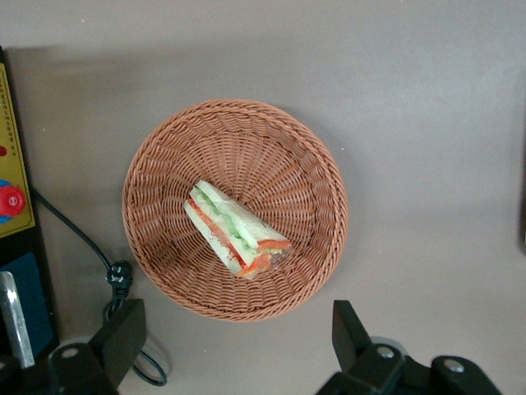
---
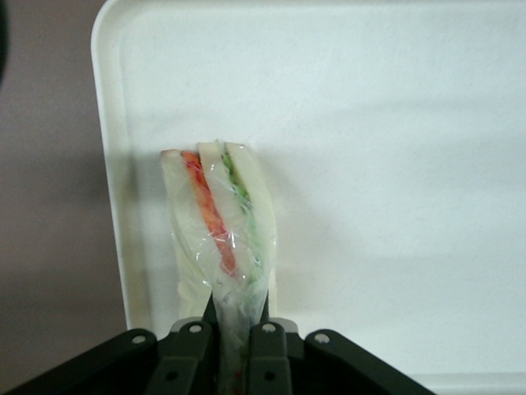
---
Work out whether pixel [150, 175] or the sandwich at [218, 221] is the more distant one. pixel [150, 175]
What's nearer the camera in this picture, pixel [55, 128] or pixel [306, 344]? pixel [306, 344]
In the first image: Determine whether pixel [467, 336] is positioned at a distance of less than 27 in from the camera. yes
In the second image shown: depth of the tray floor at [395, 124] roughly 7.4 in
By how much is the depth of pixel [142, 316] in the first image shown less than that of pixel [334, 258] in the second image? 2.5 in
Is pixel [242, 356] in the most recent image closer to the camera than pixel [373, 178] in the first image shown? yes
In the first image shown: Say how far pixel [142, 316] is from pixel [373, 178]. roughly 14.3 in
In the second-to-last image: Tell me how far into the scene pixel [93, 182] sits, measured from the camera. roughly 18.7 in
